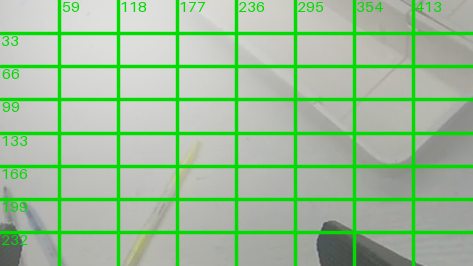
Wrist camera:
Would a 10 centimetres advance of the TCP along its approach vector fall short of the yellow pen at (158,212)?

Yes.

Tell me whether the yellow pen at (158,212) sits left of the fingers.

Yes.

